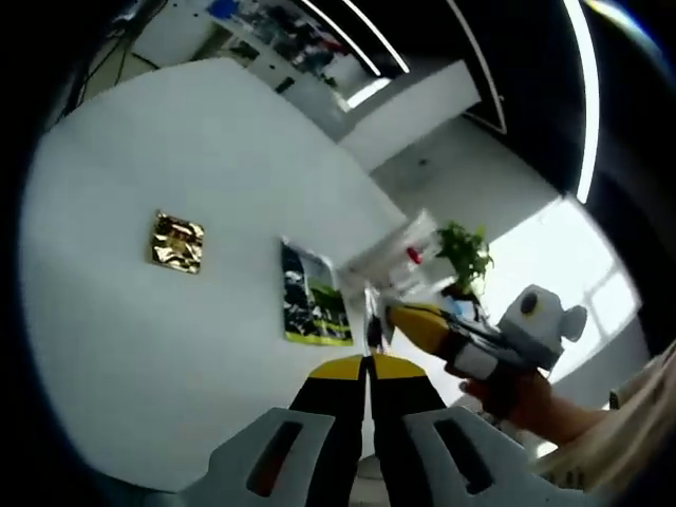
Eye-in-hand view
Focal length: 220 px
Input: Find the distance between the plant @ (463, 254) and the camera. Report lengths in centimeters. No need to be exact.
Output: The plant @ (463, 254) sits about 99cm away.
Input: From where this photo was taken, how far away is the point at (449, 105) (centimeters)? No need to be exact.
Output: Around 220cm.
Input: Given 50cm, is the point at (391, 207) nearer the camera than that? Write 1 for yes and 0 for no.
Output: 0
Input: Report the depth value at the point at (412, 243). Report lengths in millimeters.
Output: 367mm.
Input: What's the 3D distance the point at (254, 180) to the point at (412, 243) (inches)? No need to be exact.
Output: I get 11in.
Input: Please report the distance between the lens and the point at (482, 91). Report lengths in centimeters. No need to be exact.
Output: Looks like 214cm.
